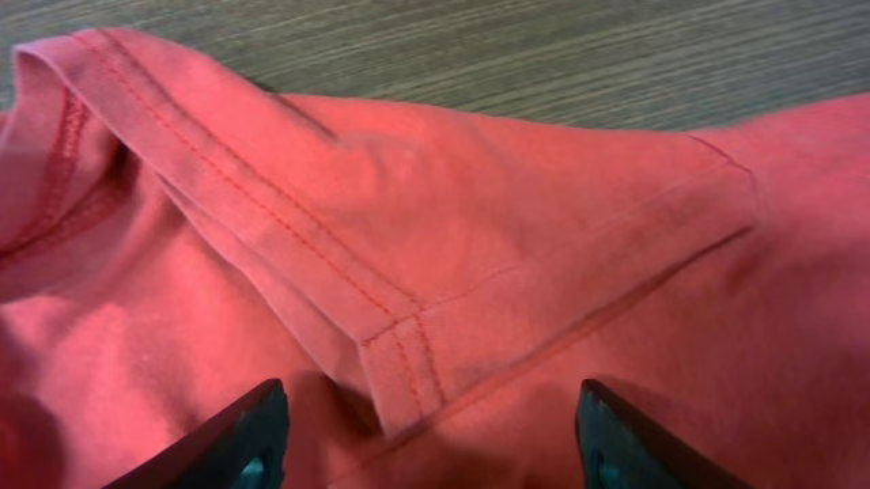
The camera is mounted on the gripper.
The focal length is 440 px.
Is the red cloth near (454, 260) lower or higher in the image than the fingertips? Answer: higher
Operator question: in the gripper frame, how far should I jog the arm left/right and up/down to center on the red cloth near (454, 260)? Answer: right 0.2 inches, up 0.9 inches
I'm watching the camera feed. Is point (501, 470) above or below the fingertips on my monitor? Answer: below
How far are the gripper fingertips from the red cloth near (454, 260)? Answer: 1.3 inches
